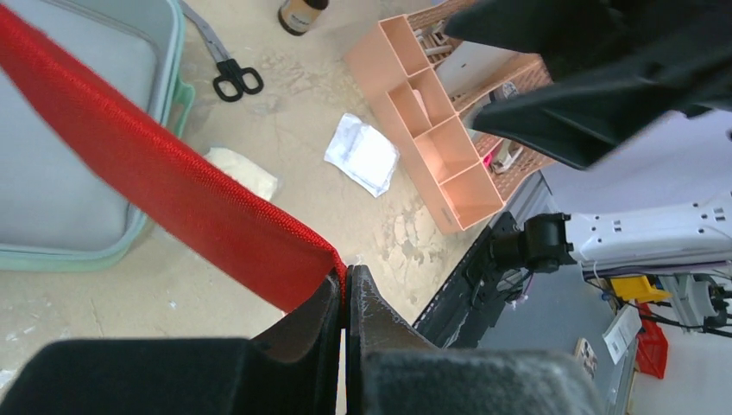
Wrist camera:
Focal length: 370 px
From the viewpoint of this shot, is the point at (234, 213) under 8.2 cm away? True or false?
false
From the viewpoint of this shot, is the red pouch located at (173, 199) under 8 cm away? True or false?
false
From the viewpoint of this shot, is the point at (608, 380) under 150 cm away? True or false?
true
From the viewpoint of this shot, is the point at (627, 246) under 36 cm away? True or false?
false
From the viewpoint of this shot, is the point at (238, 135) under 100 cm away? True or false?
true
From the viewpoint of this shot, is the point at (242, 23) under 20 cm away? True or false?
false
